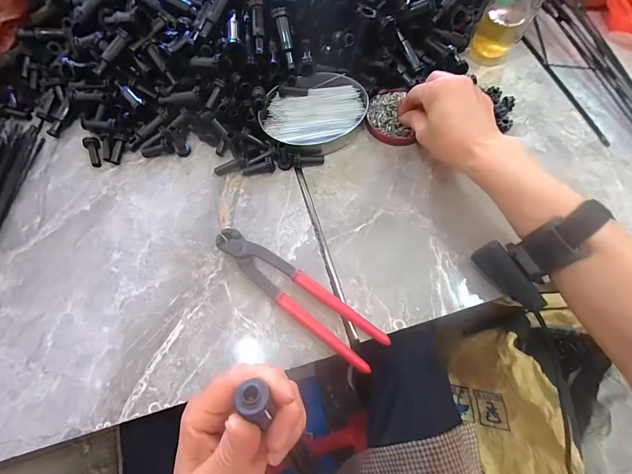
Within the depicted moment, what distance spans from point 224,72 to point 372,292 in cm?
31.2

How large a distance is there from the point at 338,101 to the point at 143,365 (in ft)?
1.210

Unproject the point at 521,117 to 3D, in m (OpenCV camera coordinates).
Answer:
(0.264, -0.154, 0.384)

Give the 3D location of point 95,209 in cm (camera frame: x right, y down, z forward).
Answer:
(-26.4, -3.2, 35.6)

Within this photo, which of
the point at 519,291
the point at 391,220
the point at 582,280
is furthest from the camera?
the point at 391,220

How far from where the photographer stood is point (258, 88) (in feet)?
1.183

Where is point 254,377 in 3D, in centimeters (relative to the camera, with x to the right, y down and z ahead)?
(-3.6, 8.3, 17.5)

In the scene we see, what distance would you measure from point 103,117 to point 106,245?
0.565 ft

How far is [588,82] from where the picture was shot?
39.5cm

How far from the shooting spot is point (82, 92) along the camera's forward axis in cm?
38.5

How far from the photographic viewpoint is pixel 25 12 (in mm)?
427

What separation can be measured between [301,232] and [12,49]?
48.6 centimetres

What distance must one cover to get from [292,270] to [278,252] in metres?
0.034

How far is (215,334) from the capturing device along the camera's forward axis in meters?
0.299

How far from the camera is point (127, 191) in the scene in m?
0.366

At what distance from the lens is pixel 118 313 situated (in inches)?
12.22

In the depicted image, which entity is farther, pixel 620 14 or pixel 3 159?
pixel 620 14

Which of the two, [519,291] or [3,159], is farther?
[3,159]

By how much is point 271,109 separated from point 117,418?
0.369 m

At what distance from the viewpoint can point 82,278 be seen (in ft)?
1.057

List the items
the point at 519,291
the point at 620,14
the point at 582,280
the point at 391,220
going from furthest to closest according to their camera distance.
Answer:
the point at 620,14, the point at 391,220, the point at 519,291, the point at 582,280

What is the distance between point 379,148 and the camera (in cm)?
37.3

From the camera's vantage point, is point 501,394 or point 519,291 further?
point 501,394
